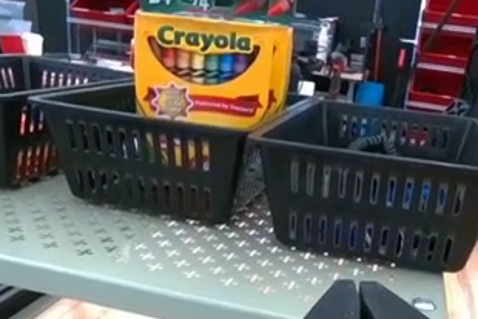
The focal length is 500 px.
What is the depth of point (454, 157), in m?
0.336
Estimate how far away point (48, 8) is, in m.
4.138
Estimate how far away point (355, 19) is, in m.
3.819
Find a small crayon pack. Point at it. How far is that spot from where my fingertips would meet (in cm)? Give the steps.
Where the fingertips would meet: pixel (360, 308), depth ≈ 11.0 cm
Small crayon pack: pixel (212, 62), depth ≈ 26.5 cm
Forward = object depth − fingertip depth = 26.5 − 11.0 = 15.5 cm
Right of the fingertips ≈ -6.4 cm
Down from the fingertips ≈ -10.3 cm
Distance = √(forward² + right² + down²) = √(15.5² + (-6.4)² + (-10.3)²) = 19.7 cm
